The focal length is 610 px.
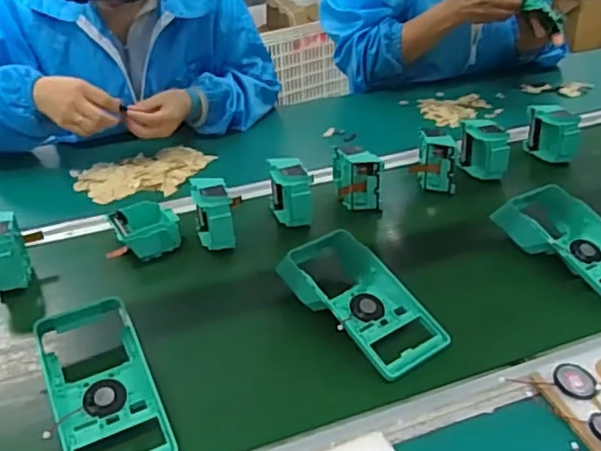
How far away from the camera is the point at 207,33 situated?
1051mm

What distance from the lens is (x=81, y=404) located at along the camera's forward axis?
519 mm

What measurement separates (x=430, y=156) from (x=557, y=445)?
17.75 inches

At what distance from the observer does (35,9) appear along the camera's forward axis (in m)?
0.967

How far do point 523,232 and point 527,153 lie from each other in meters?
0.293

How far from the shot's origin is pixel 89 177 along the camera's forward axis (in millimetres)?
933

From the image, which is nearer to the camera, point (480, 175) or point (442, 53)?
point (480, 175)

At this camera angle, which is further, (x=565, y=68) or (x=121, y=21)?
(x=565, y=68)

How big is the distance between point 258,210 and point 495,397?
0.405 metres

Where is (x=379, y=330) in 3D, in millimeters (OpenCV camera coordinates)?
(75, 100, 580)

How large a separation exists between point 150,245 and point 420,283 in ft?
1.057

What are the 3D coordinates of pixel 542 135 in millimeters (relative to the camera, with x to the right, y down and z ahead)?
(372, -138, 923)

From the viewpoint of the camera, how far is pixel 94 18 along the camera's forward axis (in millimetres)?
984

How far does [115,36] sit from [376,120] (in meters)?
0.498

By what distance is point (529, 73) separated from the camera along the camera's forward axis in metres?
1.302

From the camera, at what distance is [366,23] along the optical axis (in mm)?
1174

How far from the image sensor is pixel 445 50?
1200 mm

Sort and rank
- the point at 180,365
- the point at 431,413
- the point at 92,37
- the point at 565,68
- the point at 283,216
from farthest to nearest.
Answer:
the point at 565,68
the point at 92,37
the point at 283,216
the point at 180,365
the point at 431,413

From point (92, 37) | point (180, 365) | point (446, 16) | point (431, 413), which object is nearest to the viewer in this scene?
point (431, 413)

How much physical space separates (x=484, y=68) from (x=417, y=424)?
3.194 ft

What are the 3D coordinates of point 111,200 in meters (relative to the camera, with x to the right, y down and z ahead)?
(-0.269, -0.036, 0.867)

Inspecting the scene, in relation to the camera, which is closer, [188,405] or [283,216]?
[188,405]

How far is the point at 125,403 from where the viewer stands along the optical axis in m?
0.523
